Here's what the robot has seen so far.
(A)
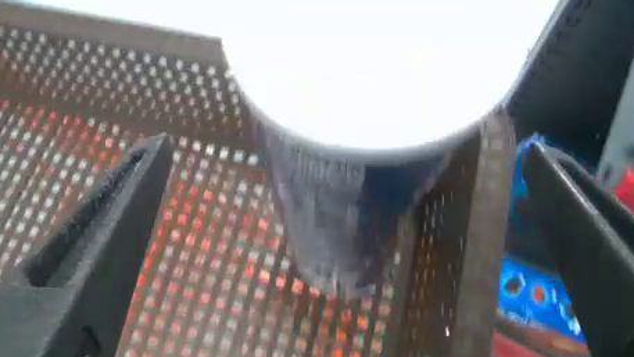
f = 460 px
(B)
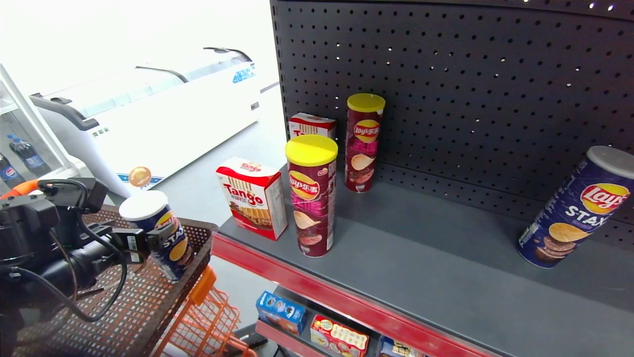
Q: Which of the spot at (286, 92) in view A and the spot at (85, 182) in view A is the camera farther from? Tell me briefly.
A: That's the spot at (85, 182) in view A.
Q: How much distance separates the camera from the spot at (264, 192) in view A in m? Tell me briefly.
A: 0.299 m.
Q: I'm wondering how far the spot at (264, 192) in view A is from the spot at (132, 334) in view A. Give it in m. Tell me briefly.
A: About 0.116 m, straight-line.
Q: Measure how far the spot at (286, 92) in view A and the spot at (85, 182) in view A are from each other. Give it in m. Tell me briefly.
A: approx 0.260 m
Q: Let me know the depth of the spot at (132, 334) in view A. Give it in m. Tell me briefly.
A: It's about 0.264 m away.
